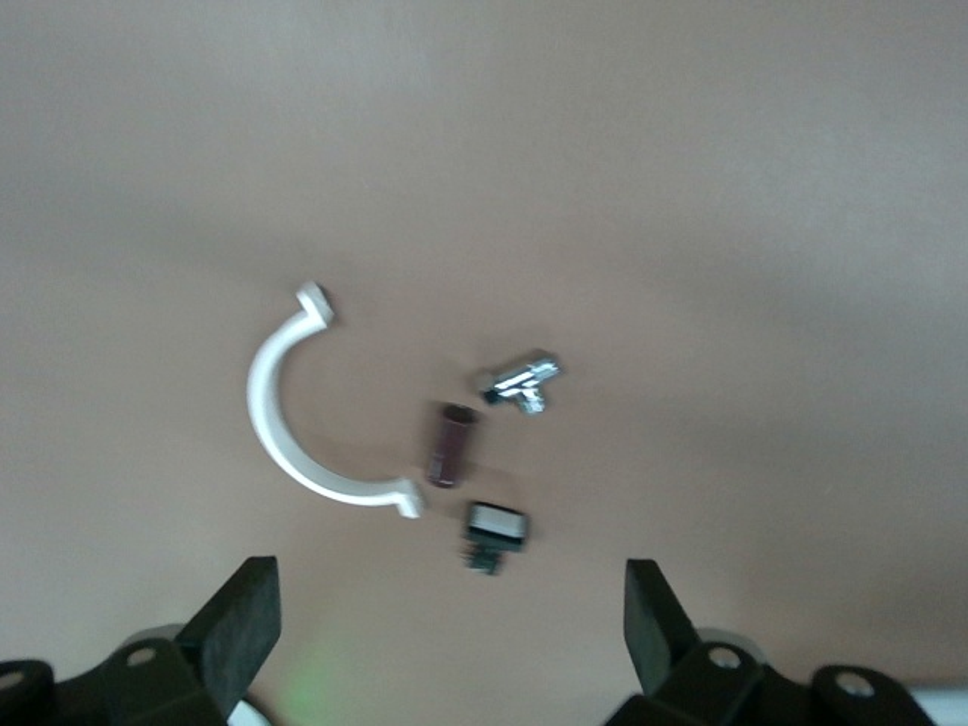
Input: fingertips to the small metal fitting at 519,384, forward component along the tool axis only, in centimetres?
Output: 27.3 cm along the approach axis.
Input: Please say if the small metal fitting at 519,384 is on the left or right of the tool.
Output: Right, I think.
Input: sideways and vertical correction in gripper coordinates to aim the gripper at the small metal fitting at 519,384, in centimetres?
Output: Move the gripper 3.3 cm right and 2.7 cm up.
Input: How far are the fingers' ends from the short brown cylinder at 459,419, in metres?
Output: It's 0.284 m.
